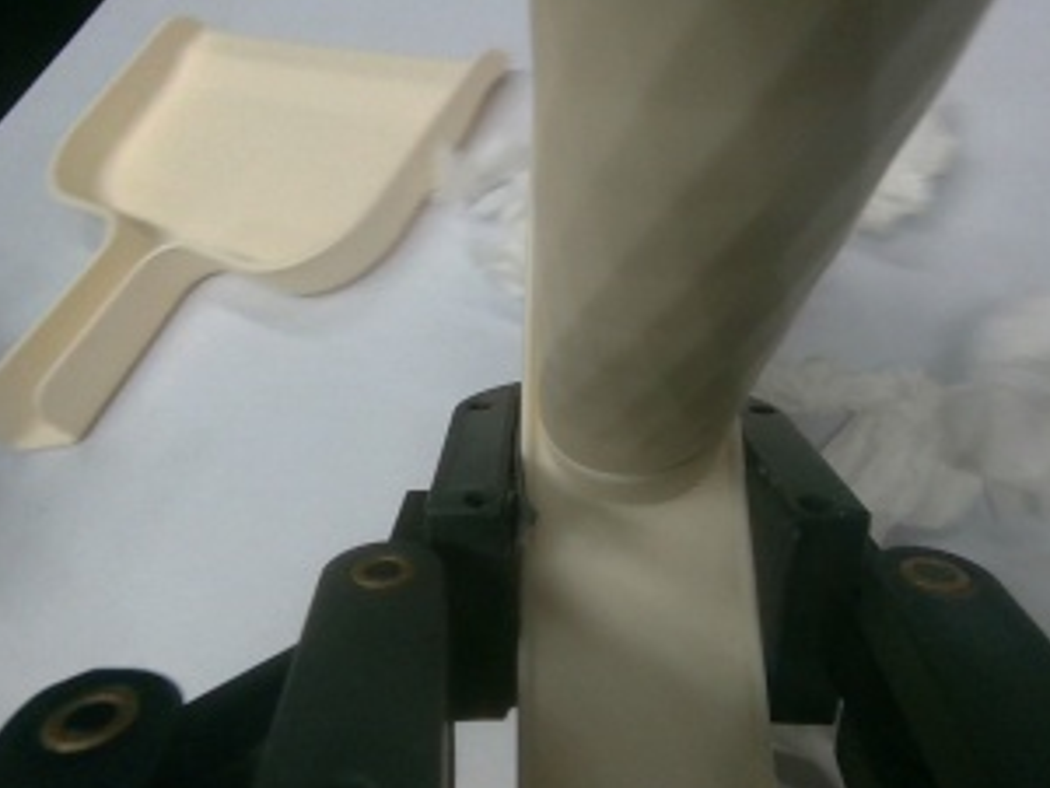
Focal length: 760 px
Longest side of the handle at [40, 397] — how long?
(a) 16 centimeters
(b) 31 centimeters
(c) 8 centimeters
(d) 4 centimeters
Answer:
c
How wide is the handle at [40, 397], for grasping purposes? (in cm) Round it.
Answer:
3 centimeters
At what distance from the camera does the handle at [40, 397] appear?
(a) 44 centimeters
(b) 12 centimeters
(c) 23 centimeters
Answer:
c
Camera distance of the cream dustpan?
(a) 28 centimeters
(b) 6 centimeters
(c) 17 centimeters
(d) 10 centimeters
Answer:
a
